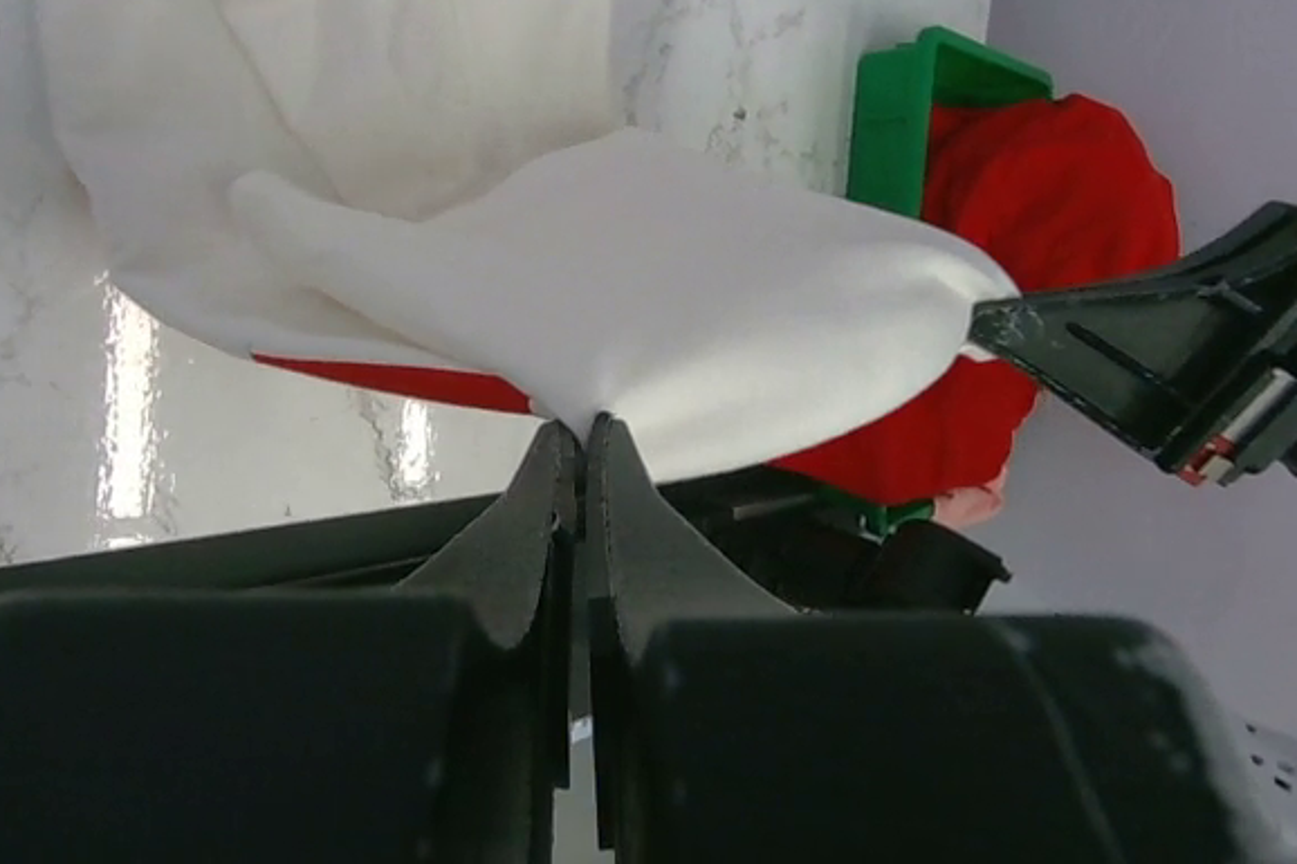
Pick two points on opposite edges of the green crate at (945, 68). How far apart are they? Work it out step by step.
True size ≈ 14.1 cm
Edge pixels: (849, 172), (990, 47)
Size in the image = sqrt((990 - 849)^2 + (172 - 47)^2) = 188 px
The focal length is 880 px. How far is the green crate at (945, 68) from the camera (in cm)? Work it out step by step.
Depth = focal length * true size / size in the image = 880 * 14.1 / 188 = 66.0 cm
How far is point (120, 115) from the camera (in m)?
0.31
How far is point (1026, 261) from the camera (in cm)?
67.7
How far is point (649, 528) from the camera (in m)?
0.10
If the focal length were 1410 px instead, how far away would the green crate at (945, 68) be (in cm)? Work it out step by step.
Depth = focal length * true size / size in the image = 1410 * 14.1 / 188 = 105.8 cm
